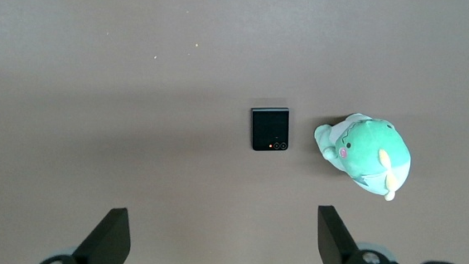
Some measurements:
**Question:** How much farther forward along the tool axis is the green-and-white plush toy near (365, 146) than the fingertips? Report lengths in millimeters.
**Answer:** 292

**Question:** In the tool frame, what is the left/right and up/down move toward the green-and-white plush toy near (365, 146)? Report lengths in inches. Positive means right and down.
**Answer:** [7.4, 1.9]

